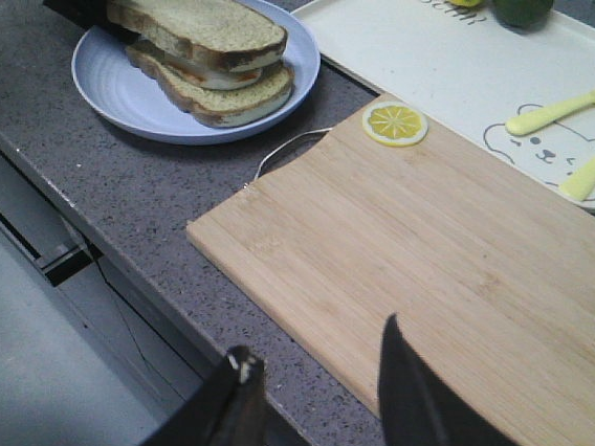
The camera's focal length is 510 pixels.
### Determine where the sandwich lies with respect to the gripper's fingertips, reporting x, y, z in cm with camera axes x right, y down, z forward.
-8.1, -18.4, 30.8

